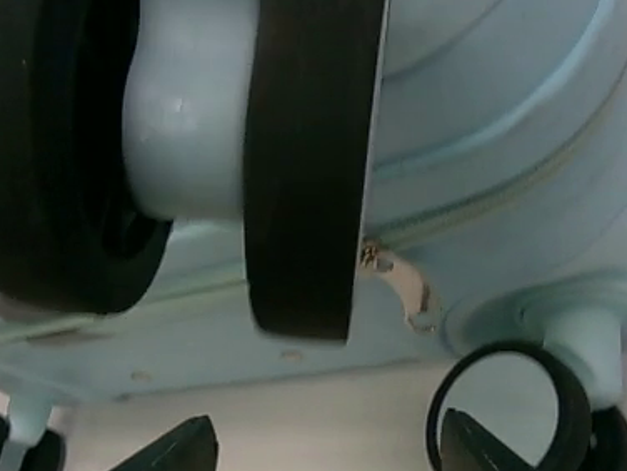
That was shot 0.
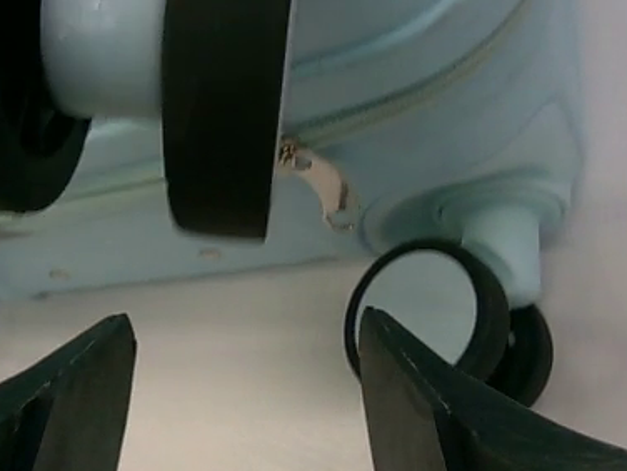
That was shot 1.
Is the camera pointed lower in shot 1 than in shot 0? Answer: yes
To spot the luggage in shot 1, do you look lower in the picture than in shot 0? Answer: no
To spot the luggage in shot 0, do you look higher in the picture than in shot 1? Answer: no
